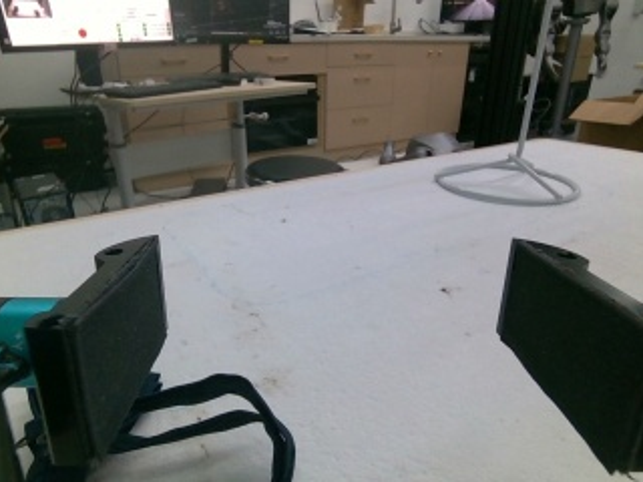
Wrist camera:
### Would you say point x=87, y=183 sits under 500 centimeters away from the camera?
yes

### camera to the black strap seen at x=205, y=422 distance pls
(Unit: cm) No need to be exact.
about 16 centimeters

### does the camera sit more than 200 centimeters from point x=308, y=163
no

